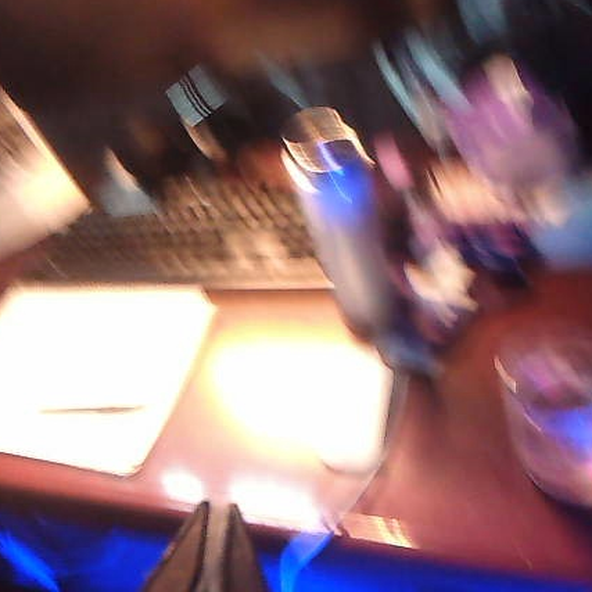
Q1. Moving forward 23cm along where it's aimed, does the hand stay short of the cup seen at [570, 391]?
A1. Yes.

Q2. What side-to-side motion aligns the claw with the cup seen at [570, 391]?
A2. 21.7cm right.

